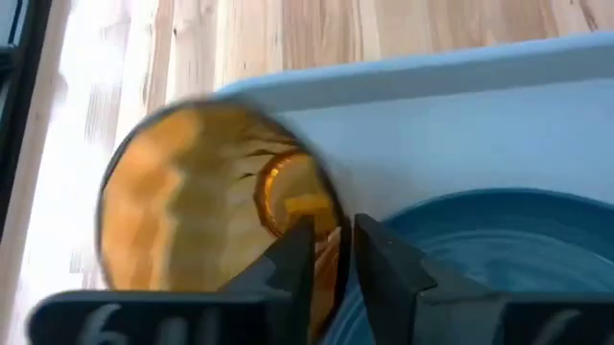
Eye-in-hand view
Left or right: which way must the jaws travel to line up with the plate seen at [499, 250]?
Right.
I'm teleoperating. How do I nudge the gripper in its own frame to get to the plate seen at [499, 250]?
10.4 cm to the right; 5.1 cm down; 6.2 cm forward.
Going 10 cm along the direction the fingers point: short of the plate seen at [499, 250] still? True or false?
False.
